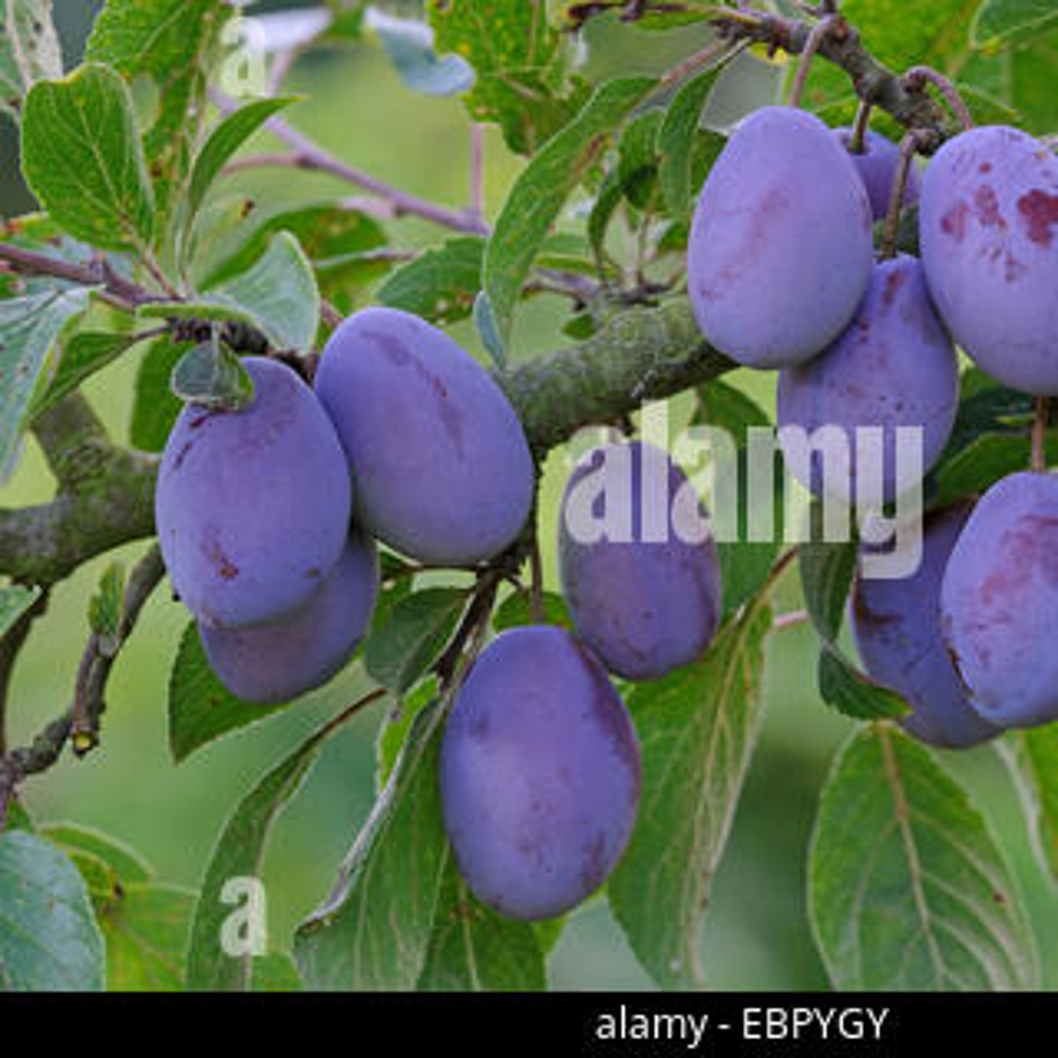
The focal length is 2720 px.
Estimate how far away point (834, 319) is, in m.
0.364
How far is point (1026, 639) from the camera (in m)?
0.367
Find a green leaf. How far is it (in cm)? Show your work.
Location: (689, 795)
Opposite edges: (649, 973), (762, 596)
Size in pixels = √((762 − 649)² + (973 − 596)²) = 394 px
Physical size ≈ 6.8 cm
Depth = focal length × physical size / size in pixels = 2720 × 6.8 / 394 = 46.9 cm
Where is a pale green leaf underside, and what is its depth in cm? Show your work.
Location: (910, 877)
Opposite edges: (844, 748), (970, 990)
Size in pixels = √((970 − 844)² + (990 − 748)²) = 273 px
Physical size ≈ 5.1 cm
Depth = focal length × physical size / size in pixels = 2720 × 5.1 / 273 = 50.8 cm
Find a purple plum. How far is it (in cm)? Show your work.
Location: (537, 775)
Opposite edges: (537, 917), (540, 626)
Size in pixels = √((540 − 537)² + (917 − 626)²) = 291 px
Physical size ≈ 4.3 cm
Depth = focal length × physical size / size in pixels = 2720 × 4.3 / 291 = 40.2 cm
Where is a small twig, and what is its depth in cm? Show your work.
Location: (107, 656)
Opposite edges: (74, 752), (157, 547)
Size in pixels = √((157 − 74)² + (752 − 547)²) = 221 px
Physical size ≈ 3.5 cm
Depth = focal length × physical size / size in pixels = 2720 × 3.5 / 221 = 43.1 cm
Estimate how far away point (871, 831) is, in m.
0.508
